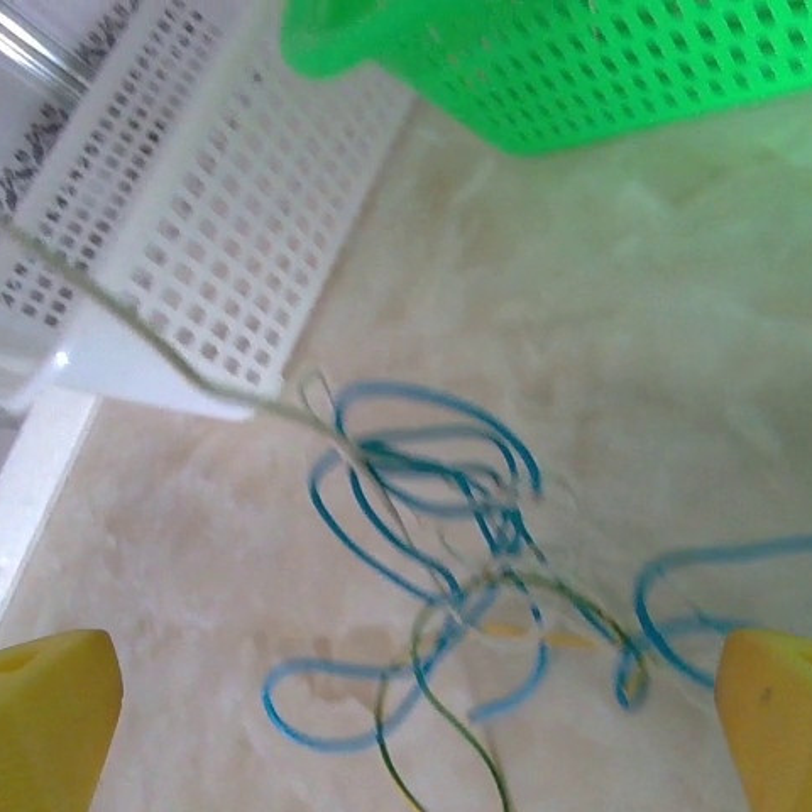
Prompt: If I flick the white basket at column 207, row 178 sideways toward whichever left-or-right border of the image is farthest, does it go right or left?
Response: Right

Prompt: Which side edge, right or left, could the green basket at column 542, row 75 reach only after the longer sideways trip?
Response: Left

